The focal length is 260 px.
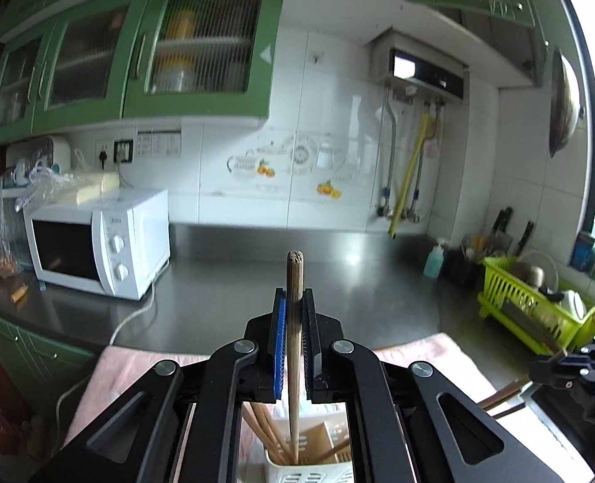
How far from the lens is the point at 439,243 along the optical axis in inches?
36.46

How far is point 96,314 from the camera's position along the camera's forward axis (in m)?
0.48

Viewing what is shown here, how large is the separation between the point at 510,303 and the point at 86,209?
115.3 centimetres

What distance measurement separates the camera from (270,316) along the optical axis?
4.01 inches

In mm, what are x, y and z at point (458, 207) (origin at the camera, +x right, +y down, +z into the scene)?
(659, -132, 895)

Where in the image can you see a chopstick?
[294, 361]

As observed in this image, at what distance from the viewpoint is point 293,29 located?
69.9 centimetres

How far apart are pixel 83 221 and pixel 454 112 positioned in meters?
1.34

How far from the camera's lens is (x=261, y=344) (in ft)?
0.28

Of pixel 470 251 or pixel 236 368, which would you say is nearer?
pixel 236 368

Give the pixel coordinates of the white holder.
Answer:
(313, 480)

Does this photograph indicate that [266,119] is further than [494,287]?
No

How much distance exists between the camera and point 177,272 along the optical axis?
0.77 metres

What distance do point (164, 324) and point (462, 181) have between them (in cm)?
111.8

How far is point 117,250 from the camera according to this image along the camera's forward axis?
50.5 centimetres

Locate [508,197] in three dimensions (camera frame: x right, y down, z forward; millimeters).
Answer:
(900, -175, 810)

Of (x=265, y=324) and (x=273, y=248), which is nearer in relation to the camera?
(x=265, y=324)

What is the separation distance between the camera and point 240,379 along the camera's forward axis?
0.07m

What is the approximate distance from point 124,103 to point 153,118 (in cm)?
9.1
